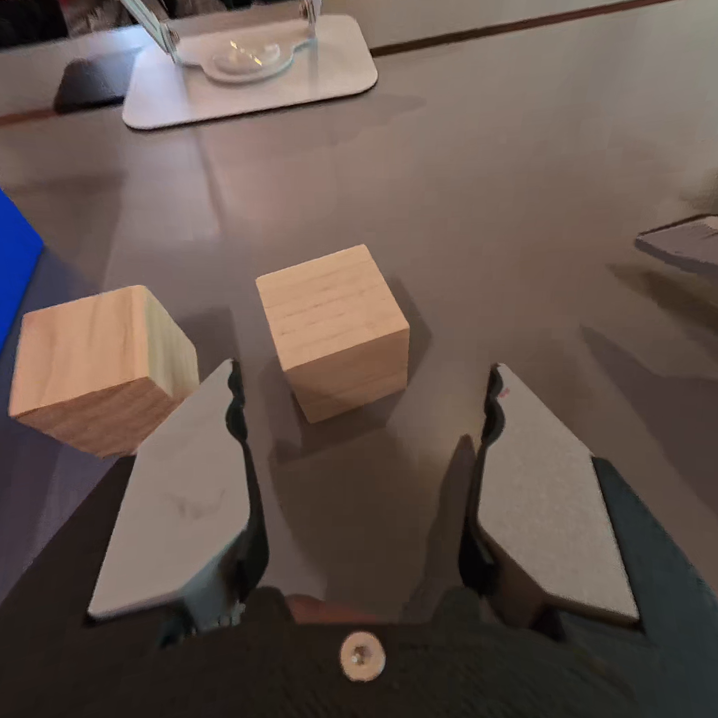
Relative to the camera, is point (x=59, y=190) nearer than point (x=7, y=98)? yes
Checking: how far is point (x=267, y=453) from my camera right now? approx. 17.4 cm
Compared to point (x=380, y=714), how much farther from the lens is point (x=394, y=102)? approx. 29.8 cm
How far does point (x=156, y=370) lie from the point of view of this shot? approx. 15.4 cm
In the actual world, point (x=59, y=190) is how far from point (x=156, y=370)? approx. 25.0 cm
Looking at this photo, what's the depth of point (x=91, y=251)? approx. 26.5 cm
